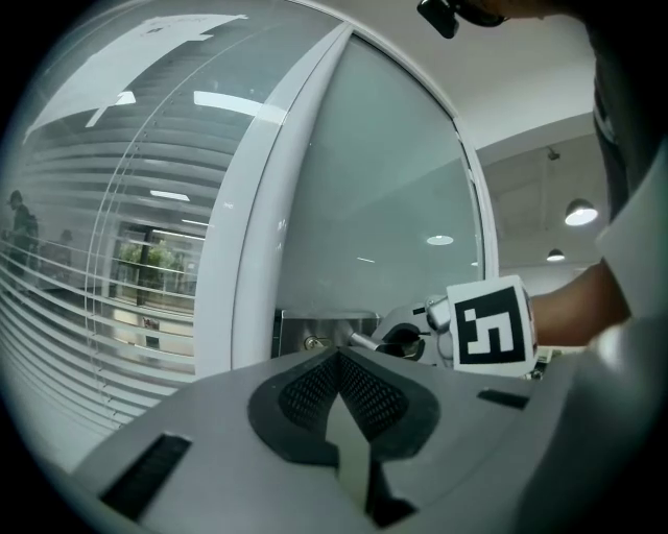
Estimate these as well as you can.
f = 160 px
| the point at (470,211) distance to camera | 27.1 in |
